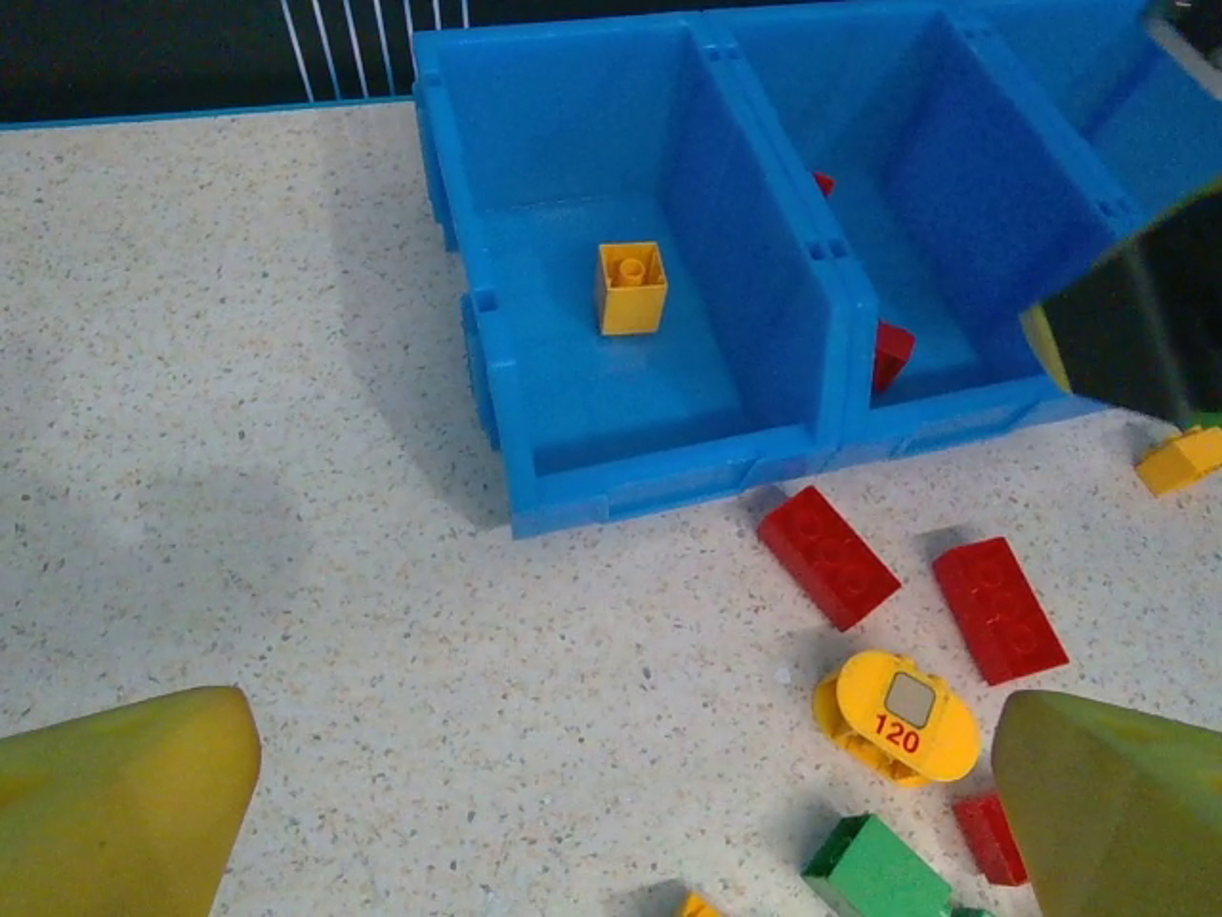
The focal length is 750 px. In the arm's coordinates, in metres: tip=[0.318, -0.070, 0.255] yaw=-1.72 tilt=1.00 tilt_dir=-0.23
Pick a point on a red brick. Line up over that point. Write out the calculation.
Red brick: at (825, 554)
Going straight down, the gripper lands at: (552, 836)
Error right in the image ≈ 0.122 m
Error up in the image ≈ 0.119 m
Image right, in the arm's axes = (cos(yaw), sin(yaw)) = (cos(-1.72), sin(-1.72)) = (-0.149, -0.989)
Image up, in the arm's axes = (-sin(yaw), cos(yaw)) = (0.989, -0.149)
Move = error right × image right + error up × image up = 0.122 × (-0.149, -0.989) + 0.119 × (0.989, -0.149) = (0.100, -0.138) m
Goal = tip + move = (0.318, -0.070) + (0.100, -0.138) = (0.418, -0.208) m
Length of the move = √(0.100² + (-0.138)²) = 0.170 m
Lined up before the move (within 0.02 m)? 0.170 ≥ 0.02, so no
